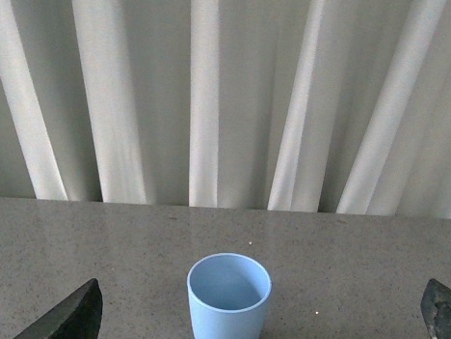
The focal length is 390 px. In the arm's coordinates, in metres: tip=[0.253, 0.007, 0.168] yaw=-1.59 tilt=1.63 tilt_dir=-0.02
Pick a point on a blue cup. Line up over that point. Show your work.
Blue cup: at (227, 313)
Spot straight below the gripper: below the picture
Gap right in the picture ≈ 0.001 m
Gap up in the picture ≈ 0.173 m
Picture right, in the arm's axes = (cos(yaw), sin(yaw)) = (cos(-1.59), sin(-1.59)) = (-0.019, -1.000)
Picture up, in the arm's axes = (-sin(yaw), cos(yaw)) = (1.000, -0.019)
Move = gap right · picture right + gap up · picture up = 0.001 · (-0.019, -1.000) + 0.173 · (1.000, -0.019) = (0.173, -0.004) m
New position = tip + move = (0.253, 0.007) + (0.173, -0.004) = (0.426, 0.003) m
Length of the move = √(0.173² + (-0.004)²) = 0.173 m
Lined up before moving (within 0.02 m)? 0.173 ≥ 0.02, so no
